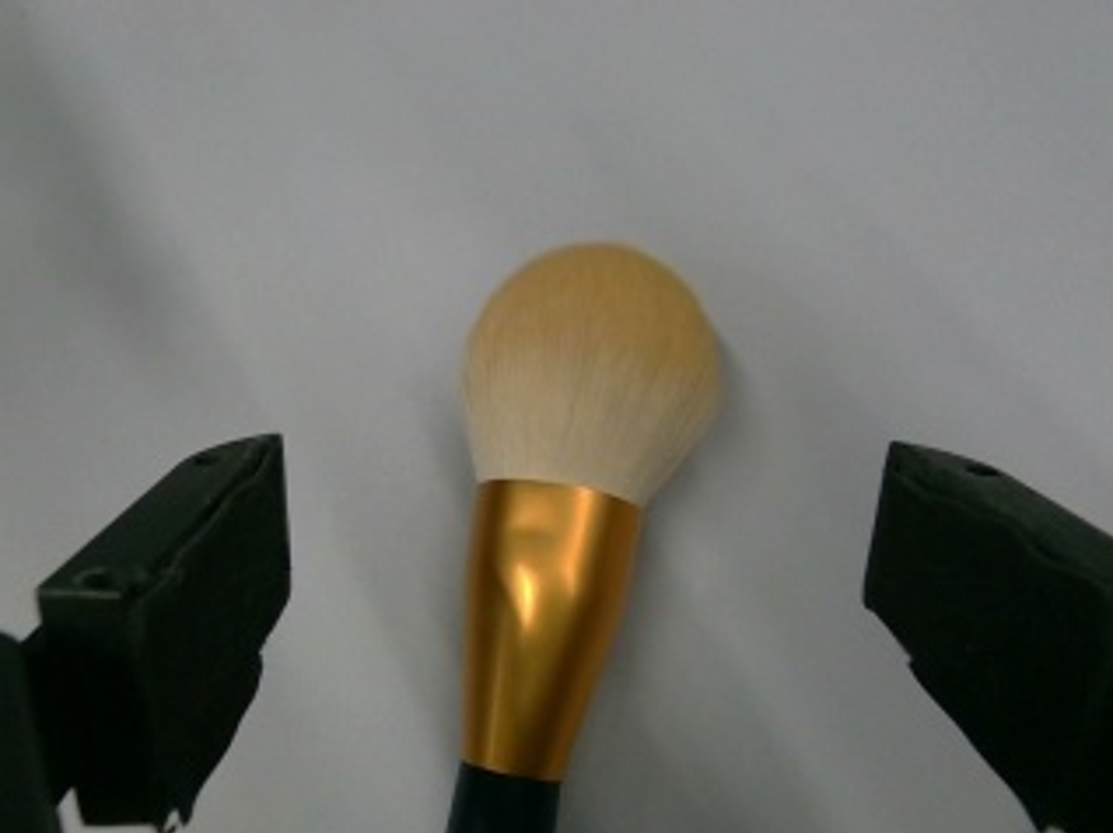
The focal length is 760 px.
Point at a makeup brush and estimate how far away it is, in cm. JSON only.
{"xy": [589, 372], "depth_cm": 12.9}
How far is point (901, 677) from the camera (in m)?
0.14
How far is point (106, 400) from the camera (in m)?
0.16
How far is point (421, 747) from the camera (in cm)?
13.5
